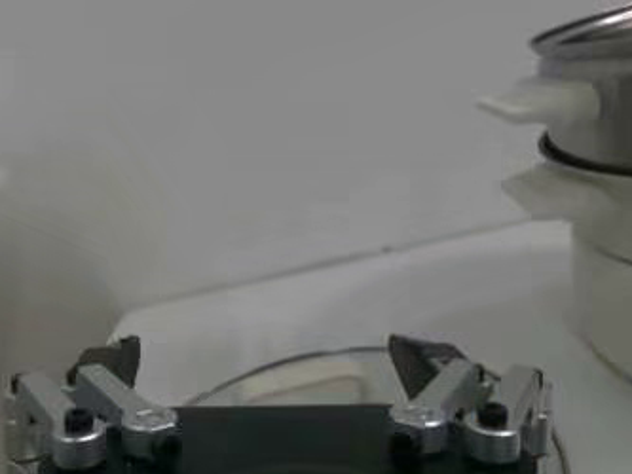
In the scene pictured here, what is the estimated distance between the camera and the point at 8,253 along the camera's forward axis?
71.0 centimetres

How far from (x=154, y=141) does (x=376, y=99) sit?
0.250 m

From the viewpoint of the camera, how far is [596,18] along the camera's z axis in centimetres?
49.4

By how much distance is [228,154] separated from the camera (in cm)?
69.4

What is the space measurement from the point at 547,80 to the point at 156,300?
512 millimetres

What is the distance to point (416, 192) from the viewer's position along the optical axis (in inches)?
28.48

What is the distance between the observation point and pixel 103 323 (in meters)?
0.747

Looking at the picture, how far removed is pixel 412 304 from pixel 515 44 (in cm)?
30.5

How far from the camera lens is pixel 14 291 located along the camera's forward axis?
2.380 ft

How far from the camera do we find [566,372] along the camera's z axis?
17.92 inches

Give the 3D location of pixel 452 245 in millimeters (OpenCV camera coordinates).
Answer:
(146, 8, 710)

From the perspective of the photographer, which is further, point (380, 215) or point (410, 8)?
point (380, 215)

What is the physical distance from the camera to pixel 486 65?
687mm

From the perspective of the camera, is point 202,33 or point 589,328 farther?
point 202,33

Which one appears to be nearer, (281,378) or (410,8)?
(281,378)

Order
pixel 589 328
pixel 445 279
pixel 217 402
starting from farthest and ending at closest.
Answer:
pixel 445 279, pixel 217 402, pixel 589 328

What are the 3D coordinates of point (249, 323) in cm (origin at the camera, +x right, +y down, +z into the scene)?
(-6.8, 8.6, 62.8)

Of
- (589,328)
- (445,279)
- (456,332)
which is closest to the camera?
(589,328)

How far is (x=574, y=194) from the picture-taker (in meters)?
0.388

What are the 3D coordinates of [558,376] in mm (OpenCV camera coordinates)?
(163, 94, 454)

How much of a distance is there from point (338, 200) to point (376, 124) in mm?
95

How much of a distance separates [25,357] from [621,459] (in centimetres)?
65.7

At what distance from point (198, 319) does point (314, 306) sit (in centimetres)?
12.8
